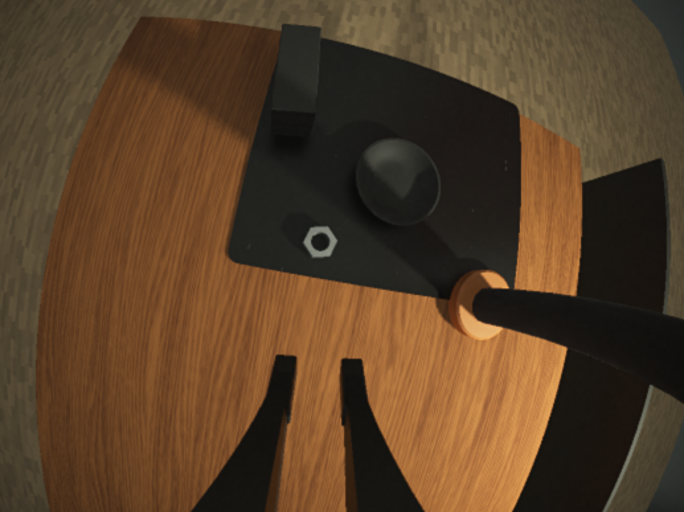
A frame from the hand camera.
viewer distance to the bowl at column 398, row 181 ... 39.2 centimeters
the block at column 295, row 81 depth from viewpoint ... 31.1 centimeters
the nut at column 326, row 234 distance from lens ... 36.1 centimeters
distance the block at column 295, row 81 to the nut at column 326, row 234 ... 17.0 centimeters
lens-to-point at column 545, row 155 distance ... 45.9 centimeters
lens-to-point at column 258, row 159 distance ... 36.4 centimeters
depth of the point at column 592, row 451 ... 42.9 centimeters
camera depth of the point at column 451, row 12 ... 153.0 centimeters
